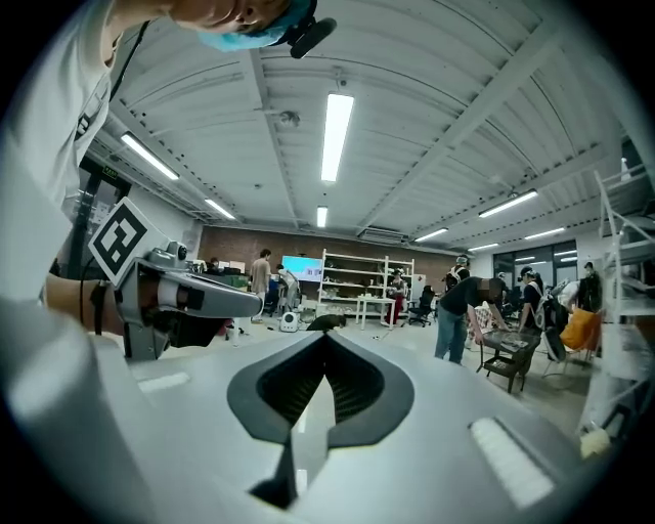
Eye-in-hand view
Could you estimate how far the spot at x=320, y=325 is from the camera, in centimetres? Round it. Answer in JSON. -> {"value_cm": 219}
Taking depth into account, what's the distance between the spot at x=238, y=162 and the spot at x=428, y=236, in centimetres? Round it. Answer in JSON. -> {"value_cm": 484}
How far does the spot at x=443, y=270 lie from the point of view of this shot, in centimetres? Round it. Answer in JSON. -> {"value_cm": 498}
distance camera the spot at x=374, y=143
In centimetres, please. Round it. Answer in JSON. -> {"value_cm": 176}
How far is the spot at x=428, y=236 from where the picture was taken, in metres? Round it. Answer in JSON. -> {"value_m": 3.94}
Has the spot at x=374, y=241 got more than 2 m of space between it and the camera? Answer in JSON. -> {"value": true}
